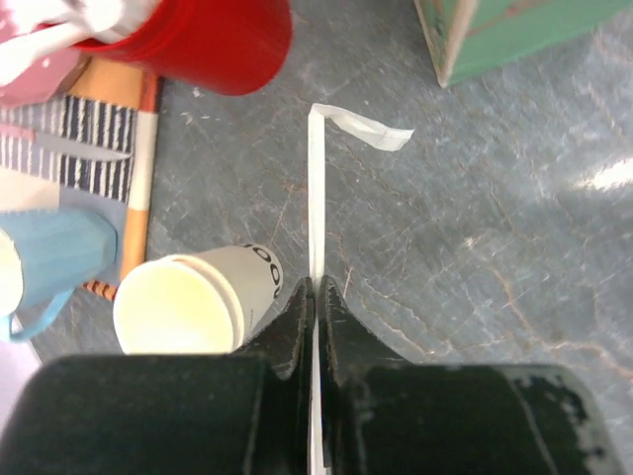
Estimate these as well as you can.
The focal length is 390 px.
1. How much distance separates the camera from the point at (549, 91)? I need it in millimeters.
approx. 278 mm
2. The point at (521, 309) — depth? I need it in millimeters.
approx. 313 mm
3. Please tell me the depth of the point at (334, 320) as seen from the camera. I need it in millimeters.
approx. 102 mm
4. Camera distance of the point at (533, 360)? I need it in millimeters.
approx. 318 mm
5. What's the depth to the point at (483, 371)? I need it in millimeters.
approx. 33 mm
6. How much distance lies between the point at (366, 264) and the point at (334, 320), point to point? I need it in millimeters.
approx. 241 mm
